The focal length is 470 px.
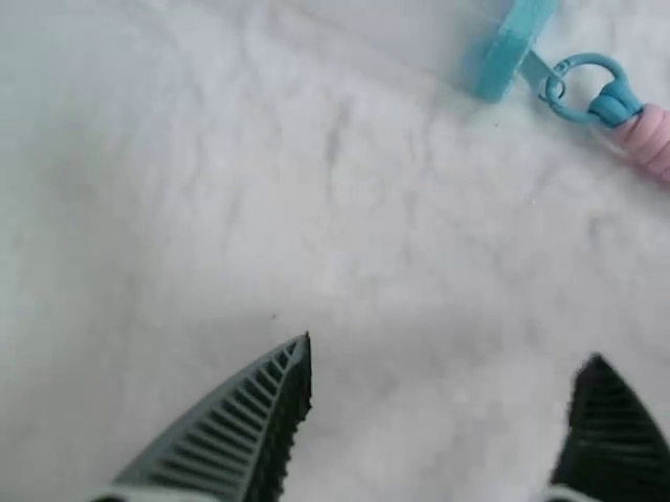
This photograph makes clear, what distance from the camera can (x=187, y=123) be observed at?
0.540 ft

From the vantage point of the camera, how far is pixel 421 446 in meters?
0.14

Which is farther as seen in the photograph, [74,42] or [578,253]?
[74,42]

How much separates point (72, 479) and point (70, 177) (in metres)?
0.10

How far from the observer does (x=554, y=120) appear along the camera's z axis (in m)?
0.15

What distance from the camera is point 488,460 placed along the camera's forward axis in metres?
0.14

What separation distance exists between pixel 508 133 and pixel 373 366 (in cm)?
8.5

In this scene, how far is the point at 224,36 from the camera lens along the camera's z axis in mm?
168

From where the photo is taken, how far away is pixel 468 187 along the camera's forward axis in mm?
150

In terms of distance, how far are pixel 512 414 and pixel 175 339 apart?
10.6cm

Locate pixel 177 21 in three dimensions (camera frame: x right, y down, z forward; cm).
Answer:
(-5.7, -8.4, 17.1)

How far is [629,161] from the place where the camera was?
0.15 m

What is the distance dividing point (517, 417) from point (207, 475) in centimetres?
9.1

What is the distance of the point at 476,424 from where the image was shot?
0.456ft

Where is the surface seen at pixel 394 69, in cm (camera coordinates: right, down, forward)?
(2.0, -6.2, 15.9)

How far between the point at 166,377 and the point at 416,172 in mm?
103

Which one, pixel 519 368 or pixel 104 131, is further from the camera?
pixel 104 131

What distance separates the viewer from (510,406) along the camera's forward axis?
0.455 feet

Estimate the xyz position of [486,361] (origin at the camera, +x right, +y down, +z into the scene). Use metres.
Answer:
(0.045, 0.032, 0.142)

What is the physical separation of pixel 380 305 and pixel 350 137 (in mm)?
57
